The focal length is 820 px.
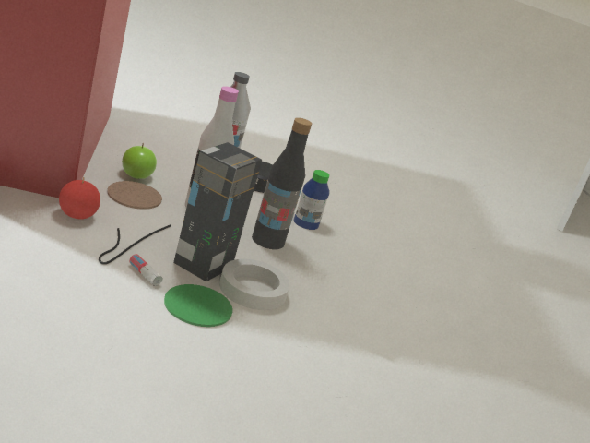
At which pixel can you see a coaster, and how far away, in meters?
(198, 305), 1.198 meters

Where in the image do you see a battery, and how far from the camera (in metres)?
[146, 269], 1.223 metres

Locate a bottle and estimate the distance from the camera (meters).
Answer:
(282, 190), 1.372 meters

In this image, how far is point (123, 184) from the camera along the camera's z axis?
148.0 centimetres

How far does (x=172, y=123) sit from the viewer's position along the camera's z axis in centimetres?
182.1

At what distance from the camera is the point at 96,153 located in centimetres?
157.2

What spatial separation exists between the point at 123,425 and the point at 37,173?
1.866ft

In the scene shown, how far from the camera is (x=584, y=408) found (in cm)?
124.7

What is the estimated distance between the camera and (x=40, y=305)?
43.29 inches

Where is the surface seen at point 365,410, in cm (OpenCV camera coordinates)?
(9.4, 25.3, 109.5)

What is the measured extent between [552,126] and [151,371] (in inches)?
79.55

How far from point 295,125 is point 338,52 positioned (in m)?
1.549

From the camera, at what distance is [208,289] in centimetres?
124.5

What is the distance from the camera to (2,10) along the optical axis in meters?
1.231

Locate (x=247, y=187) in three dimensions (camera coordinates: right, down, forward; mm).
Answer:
(-73, -51, 1244)

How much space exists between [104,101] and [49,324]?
61.7 cm

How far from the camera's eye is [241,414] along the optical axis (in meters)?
1.017
